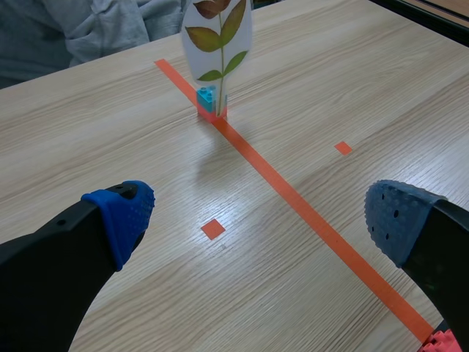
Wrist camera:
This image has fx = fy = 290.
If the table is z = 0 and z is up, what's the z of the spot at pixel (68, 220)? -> approx. 22.4 centimetres
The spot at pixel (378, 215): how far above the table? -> approx. 20.8 centimetres
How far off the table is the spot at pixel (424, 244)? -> approx. 21.9 centimetres
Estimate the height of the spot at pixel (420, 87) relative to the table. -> approx. 0.0 centimetres
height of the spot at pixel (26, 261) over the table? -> approx. 23.3 centimetres
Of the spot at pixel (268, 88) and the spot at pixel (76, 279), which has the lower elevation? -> the spot at pixel (268, 88)
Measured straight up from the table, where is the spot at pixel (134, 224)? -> approx. 20.4 centimetres
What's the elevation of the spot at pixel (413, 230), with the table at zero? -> approx. 21.9 centimetres
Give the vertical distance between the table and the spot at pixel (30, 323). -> approx. 22.4 centimetres
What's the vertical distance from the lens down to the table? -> approx. 29.7 centimetres
